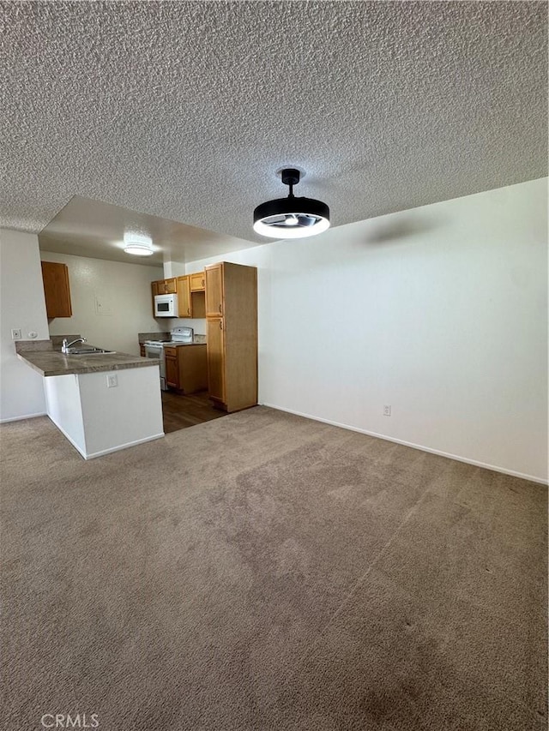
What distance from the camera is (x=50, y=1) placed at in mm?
977

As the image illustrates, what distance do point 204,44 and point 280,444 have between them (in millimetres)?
2921

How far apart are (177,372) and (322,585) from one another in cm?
415

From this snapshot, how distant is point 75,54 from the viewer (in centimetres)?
117

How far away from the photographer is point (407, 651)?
122 centimetres

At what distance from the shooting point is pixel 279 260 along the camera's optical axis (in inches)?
160

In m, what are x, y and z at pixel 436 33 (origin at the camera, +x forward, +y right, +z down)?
(1.10, 0.60, -1.23)

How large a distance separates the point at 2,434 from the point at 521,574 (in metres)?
4.81

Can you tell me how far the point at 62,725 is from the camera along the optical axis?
985mm

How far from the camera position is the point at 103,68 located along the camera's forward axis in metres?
1.22

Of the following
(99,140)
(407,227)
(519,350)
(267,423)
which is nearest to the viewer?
(99,140)

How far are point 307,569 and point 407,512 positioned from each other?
881mm

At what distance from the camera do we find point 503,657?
120 cm

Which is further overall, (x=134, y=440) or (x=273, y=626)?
(x=134, y=440)

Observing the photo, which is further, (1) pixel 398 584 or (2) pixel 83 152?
(2) pixel 83 152

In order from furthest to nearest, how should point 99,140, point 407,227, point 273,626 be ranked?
point 407,227
point 99,140
point 273,626

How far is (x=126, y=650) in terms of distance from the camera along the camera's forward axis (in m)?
1.21

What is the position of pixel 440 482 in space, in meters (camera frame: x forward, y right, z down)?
(2.41, 1.35, 0.95)

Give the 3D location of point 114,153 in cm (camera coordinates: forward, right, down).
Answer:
(188, -101, -134)

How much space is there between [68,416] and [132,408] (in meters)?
0.76

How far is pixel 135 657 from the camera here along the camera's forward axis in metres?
1.19

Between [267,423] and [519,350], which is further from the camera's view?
[267,423]

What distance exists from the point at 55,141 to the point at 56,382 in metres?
2.64
